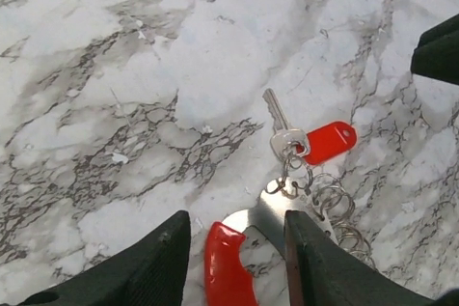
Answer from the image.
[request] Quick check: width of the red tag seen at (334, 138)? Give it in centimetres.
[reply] 2.2
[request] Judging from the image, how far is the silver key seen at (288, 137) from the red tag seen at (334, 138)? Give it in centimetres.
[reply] 3.4
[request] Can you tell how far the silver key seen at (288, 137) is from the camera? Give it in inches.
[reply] 10.8
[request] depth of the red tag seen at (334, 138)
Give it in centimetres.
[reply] 28.5
